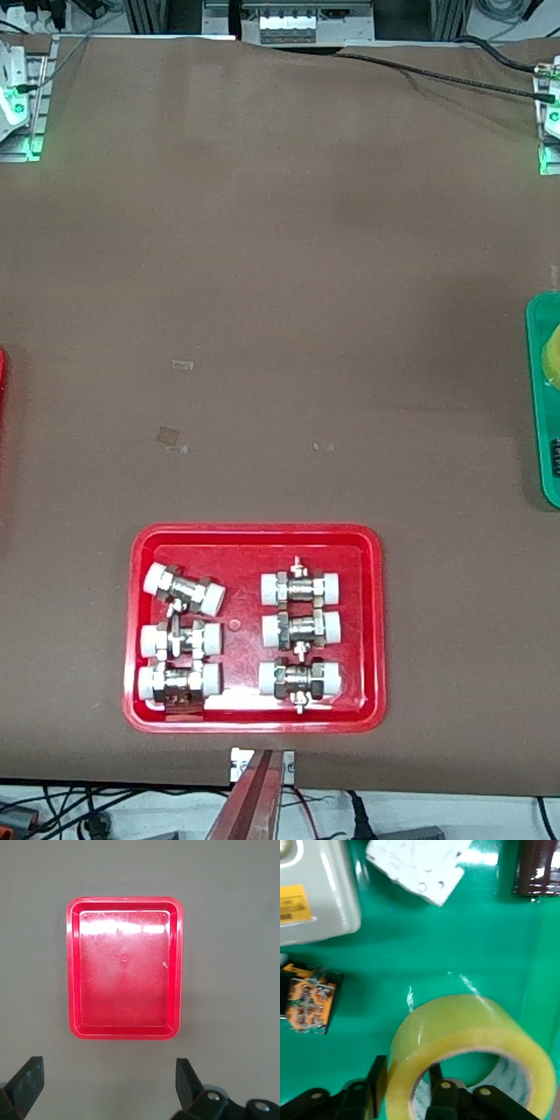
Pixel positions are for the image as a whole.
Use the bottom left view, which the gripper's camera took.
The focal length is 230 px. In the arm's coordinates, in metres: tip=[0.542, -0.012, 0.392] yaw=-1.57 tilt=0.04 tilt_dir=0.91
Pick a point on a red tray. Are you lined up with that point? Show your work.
Red tray: at (125, 986)
Going straight down, the gripper lands at: (126, 990)
Error right in the picture ≈ 0.000 m
Error up in the picture ≈ 0.009 m
Picture right, in the arm's axes = (cos(yaw), sin(yaw)) = (cos(-1.57), sin(-1.57)) = (0.001, -1.000)
Picture up, in the arm's axes = (-sin(yaw), cos(yaw)) = (1.000, 0.001)
Move = error right × picture right + error up × picture up = 0.000 × (0.001, -1.000) + 0.009 × (1.000, 0.001) = (0.009, 0.000) m
Goal = tip + move = (0.542, -0.012) + (0.009, 0.000) = (0.551, -0.012) m
Distance to move = √(0.009² + 0.000²) = 0.009 m
Lined up (within 0.02 m)? 0.009 < 0.02, so yes
